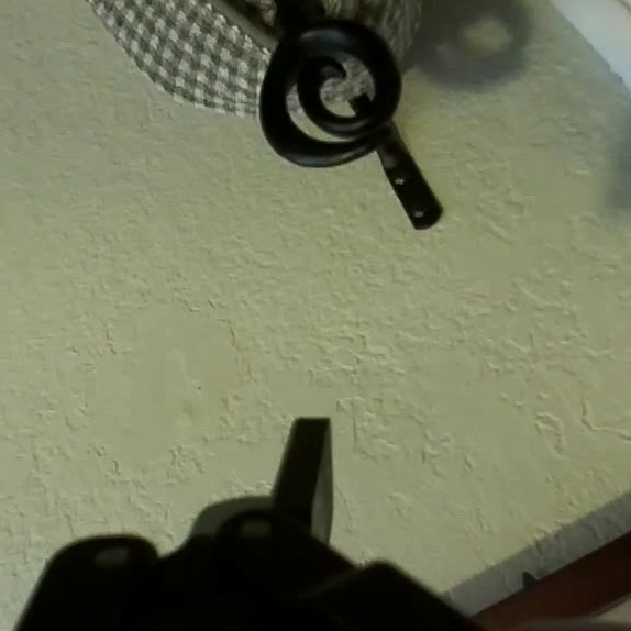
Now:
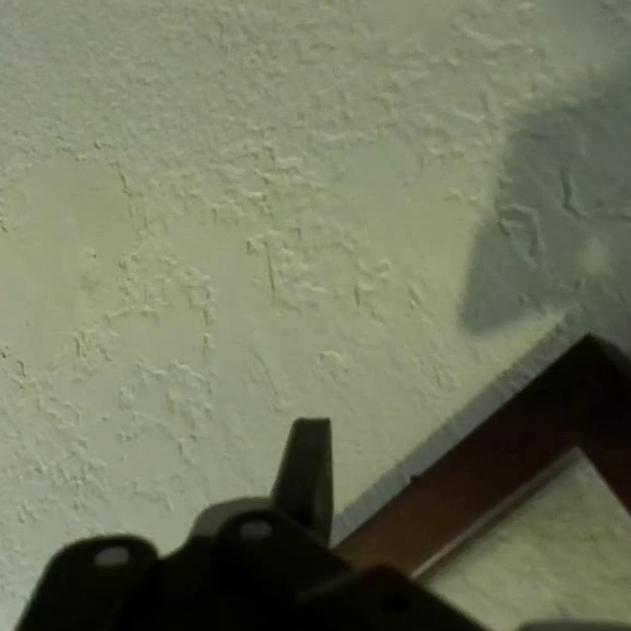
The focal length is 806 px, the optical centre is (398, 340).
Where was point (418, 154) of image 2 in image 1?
[479, 364]
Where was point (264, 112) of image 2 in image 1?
[361, 309]
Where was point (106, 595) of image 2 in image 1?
on the gripper
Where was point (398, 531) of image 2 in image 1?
hidden
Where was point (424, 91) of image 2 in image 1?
[488, 322]
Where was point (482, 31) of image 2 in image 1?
[533, 291]
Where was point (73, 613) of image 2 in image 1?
on the gripper
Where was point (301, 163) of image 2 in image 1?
[388, 352]
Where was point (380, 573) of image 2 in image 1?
on the gripper
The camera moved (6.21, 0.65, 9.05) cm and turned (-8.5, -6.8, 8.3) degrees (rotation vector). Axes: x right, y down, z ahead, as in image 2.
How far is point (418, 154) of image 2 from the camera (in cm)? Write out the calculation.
In image 1: (479, 364)
Lens distortion: small
Corrected for the turn = (479, 364) rotated by (8.5, 6.8, -8.3) degrees = (572, 224)
Disparity in x = 572 − 418 = 154 px
Pixels from centre = 572 − 398 = 174 px
Depth = (focal length × move right − pixels from centre × move ahead) / disparity = (806 × 6.21 − 174 × 9.05) / 154 = (5005.26 − 1574.7) / 154 = 3430.56 / 154 = 22.3 cm
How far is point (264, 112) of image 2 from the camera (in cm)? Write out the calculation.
In image 1: (361, 309)
Lens distortion: small
Corrected for the turn = (361, 309) rotated by (8.5, 6.8, -8.3) degrees = (444, 187)
Disparity in x = 444 − 264 = 180 px
Pixels from centre = 444 − 398 = 46 px
Depth = (focal length × move right − pixels from centre × move ahead) / disparity = (806 × 6.21 − 46 × 9.05) / 180 = (5005.26 − 416.3) / 180 = 4588.96 / 180 = 25.5 cm
